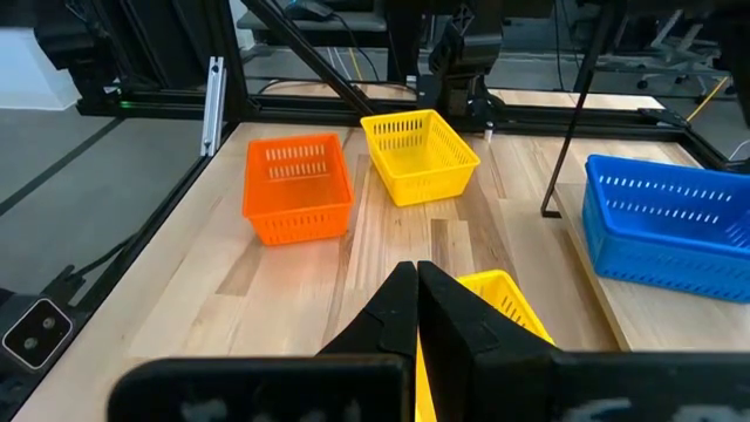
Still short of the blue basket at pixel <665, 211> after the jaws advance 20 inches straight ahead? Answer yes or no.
No.

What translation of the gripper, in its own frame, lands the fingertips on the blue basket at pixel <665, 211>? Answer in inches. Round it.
Right by 12 inches, down by 4 inches and forward by 12 inches.

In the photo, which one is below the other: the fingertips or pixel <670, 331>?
Pixel <670, 331>.

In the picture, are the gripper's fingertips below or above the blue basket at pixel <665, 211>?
Below.

